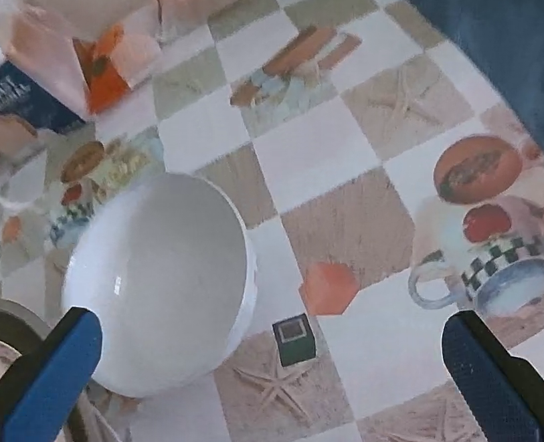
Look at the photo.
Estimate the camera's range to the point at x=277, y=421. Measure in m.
around 0.193m
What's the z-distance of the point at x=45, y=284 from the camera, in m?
around 0.295m
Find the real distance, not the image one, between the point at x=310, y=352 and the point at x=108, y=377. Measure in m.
around 0.102m
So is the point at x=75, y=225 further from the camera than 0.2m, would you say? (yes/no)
yes
